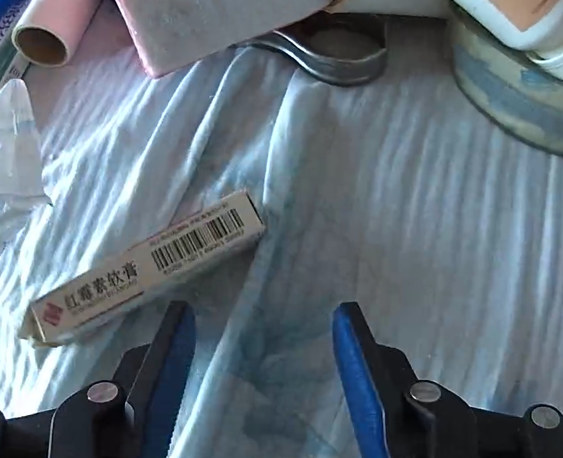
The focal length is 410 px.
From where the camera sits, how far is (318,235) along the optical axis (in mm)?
175

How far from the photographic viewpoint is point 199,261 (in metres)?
0.16

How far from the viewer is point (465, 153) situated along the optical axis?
0.590 feet

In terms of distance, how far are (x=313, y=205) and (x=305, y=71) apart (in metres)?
0.07

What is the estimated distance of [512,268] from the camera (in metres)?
0.16

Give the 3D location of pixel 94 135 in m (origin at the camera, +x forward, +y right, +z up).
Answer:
(0.207, -0.103, 0.050)

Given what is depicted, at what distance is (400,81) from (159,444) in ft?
0.63

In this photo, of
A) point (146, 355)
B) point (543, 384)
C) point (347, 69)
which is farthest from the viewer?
point (347, 69)

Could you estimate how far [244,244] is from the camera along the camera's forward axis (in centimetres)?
17.1

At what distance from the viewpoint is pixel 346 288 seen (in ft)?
0.55

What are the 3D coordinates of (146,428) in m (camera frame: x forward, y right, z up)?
(0.070, -0.025, -0.039)

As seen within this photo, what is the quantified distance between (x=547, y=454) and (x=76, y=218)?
208 millimetres

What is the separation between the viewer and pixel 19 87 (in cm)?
13.6

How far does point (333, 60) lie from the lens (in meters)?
0.18

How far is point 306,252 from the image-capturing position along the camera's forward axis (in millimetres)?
173

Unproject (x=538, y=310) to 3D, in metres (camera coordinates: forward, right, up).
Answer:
(0.153, 0.111, -0.037)

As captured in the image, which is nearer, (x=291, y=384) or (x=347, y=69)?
(x=291, y=384)

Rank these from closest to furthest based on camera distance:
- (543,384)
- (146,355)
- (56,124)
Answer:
(146,355)
(543,384)
(56,124)

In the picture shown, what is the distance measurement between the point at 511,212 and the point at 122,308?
0.17 metres

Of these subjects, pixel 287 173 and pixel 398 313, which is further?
pixel 287 173

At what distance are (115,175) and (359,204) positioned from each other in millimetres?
120

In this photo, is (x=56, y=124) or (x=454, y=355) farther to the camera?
(x=56, y=124)
